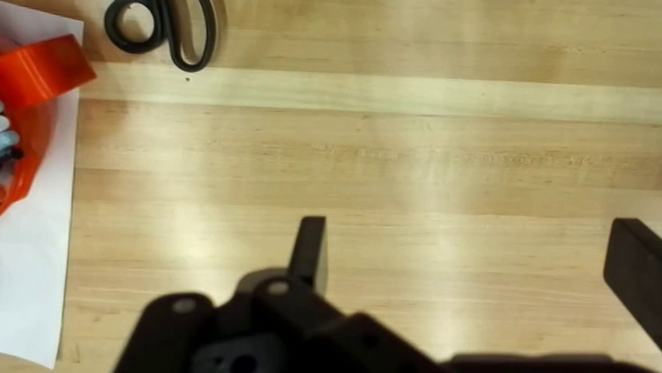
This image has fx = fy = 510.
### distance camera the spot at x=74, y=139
The spot at x=74, y=139 is at a depth of 39.1 cm.

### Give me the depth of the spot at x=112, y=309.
The spot at x=112, y=309 lies at roughly 45.1 cm from the camera.

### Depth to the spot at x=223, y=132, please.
The estimated depth of the spot at x=223, y=132 from the camera is 38.3 cm.

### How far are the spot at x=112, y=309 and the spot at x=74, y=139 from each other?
As the crow flies, the spot at x=112, y=309 to the spot at x=74, y=139 is 15.0 cm.

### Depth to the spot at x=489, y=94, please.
The spot at x=489, y=94 is at a depth of 36.0 cm.

